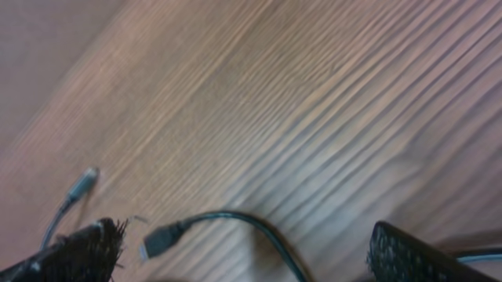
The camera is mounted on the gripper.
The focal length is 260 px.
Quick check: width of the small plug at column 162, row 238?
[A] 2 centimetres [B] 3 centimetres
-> [A]
